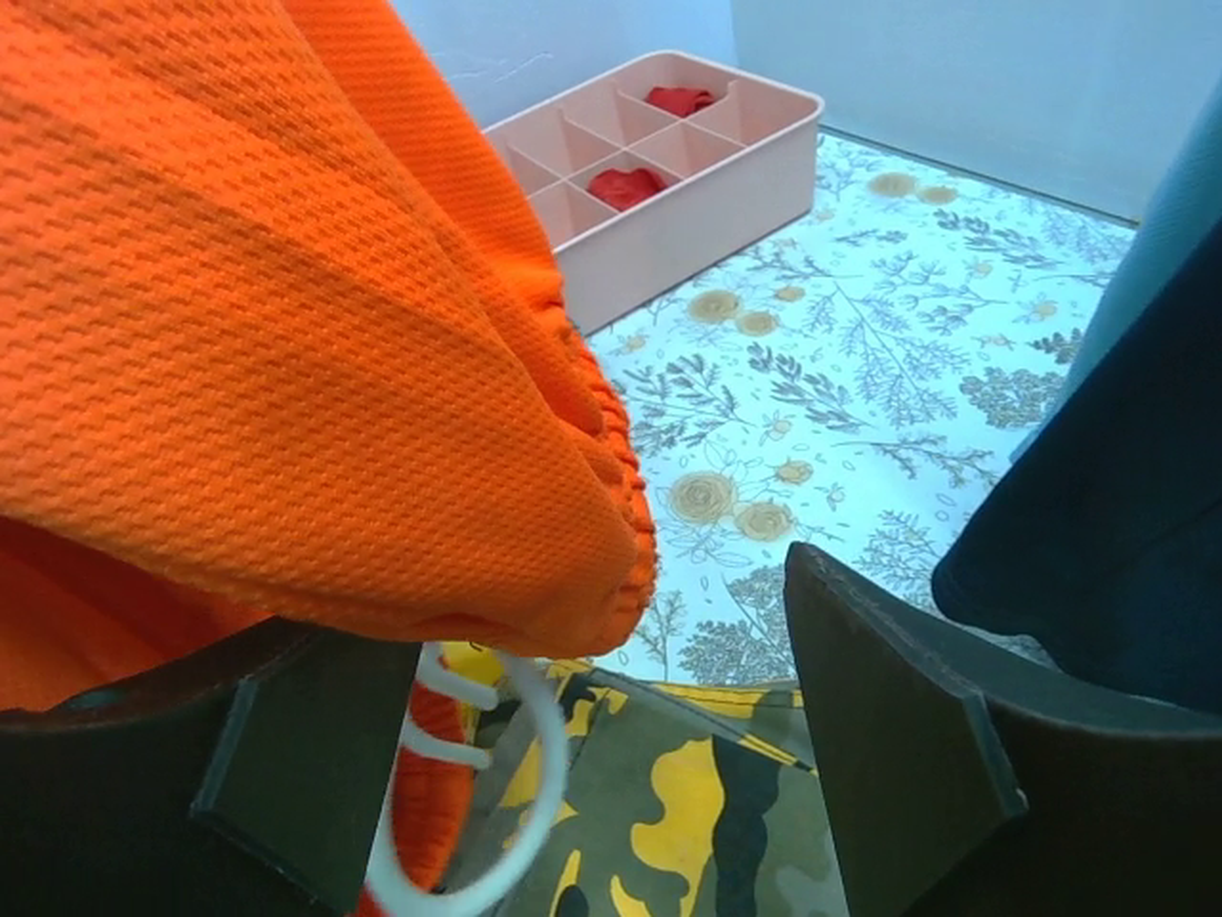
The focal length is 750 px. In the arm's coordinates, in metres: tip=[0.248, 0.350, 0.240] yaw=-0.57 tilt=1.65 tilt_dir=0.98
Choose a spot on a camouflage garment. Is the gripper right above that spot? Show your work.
Camouflage garment: pixel (694, 816)
Where the gripper would land: (604, 563)
Gap right in the picture ≈ -0.007 m, after correcting for the viewing angle (in raw pixels, the point is right of the landing spot)
Gap up in the picture ≈ 0.016 m, after correcting for the viewing angle (in raw pixels, the point is below the landing spot)
Picture right, in the arm's axes = (cos(yaw), sin(yaw)) = (cos(-0.57), sin(-0.57)) = (0.842, -0.540)
Picture up, in the arm's axes = (-sin(yaw), cos(yaw)) = (0.540, 0.842)
Move = gap right * picture right + gap up * picture up = -0.007 * (0.842, -0.540) + 0.016 * (0.540, 0.842) = (0.003, 0.017) m
Goal = tip + move = (0.248, 0.350) + (0.003, 0.017) = (0.251, 0.367) m
Length of the move = sqrt(0.003^2 + 0.017^2) = 0.017 m
Lined up (within 0.02 m)? 0.017 < 0.02, so yes
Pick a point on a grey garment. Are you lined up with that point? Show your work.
Grey garment: pixel (1186, 205)
Where the gripper would land: (604, 563)
Gap right in the picture ≈ 0.170 m
Gap up in the picture ≈ 0.117 m
Picture right, in the arm's axes = (cos(yaw), sin(yaw)) = (cos(-0.57), sin(-0.57)) = (0.842, -0.540)
Picture up, in the arm's axes = (-sin(yaw), cos(yaw)) = (0.540, 0.842)
Move = gap right * picture right + gap up * picture up = 0.170 * (0.842, -0.540) + 0.117 * (0.540, 0.842) = (0.206, 0.007) m
Goal = tip + move = (0.248, 0.350) + (0.206, 0.007) = (0.454, 0.357) m
Length of the move = sqrt(0.206^2 + 0.007^2) = 0.206 m
Lined up (within 0.02 m)? 0.206 >= 0.02, so no
